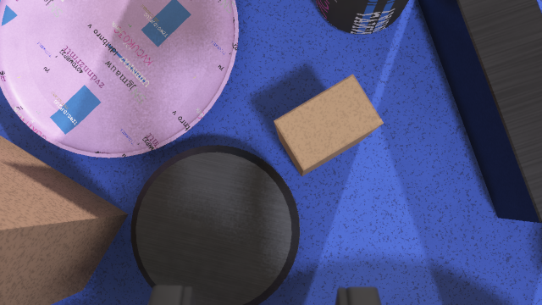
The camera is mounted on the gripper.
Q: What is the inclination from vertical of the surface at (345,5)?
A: 0°
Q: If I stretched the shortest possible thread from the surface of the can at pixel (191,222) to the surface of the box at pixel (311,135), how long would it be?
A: 0.009 metres
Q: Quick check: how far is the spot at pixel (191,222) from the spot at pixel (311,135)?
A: 0.080 metres
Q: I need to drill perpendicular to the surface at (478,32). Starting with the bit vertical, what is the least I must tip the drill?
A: 0°
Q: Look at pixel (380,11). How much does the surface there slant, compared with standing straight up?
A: 0°
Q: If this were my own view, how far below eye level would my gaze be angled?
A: 84°
